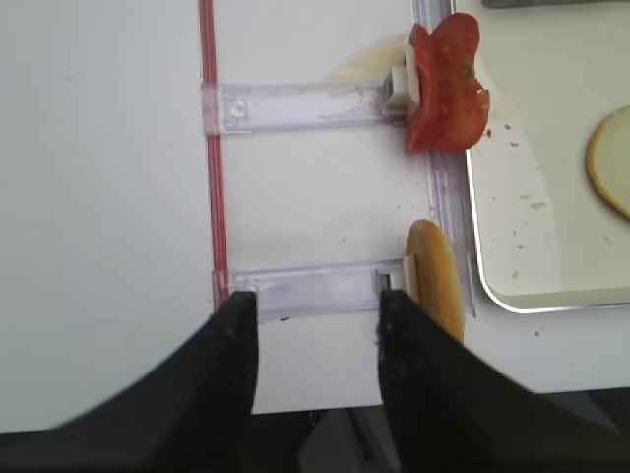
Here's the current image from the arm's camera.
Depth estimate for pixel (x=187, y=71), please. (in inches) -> 14.6 inches
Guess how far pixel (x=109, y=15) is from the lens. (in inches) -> 14.7 inches
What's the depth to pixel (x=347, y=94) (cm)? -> 37.2 centimetres
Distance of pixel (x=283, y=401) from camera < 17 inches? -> yes
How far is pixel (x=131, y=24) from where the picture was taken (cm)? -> 37.2 centimetres
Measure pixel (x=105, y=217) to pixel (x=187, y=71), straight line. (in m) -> 0.126 metres
